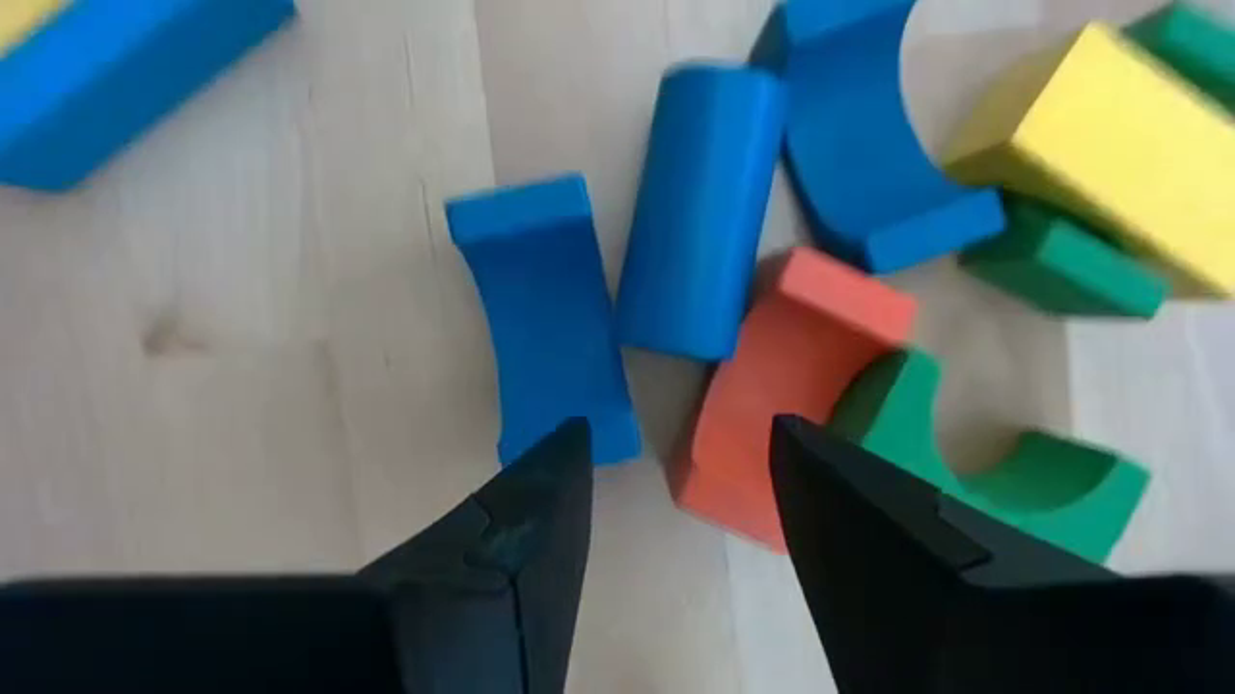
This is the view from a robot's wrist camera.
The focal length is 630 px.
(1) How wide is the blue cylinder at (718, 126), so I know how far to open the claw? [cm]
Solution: roughly 2.7 cm
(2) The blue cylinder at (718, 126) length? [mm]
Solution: roughly 61 mm
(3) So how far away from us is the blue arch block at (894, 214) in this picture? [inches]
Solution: roughly 5.2 in
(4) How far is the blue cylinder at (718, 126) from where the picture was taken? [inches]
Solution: roughly 5.1 in
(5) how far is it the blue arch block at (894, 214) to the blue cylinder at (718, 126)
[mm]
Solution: roughly 42 mm
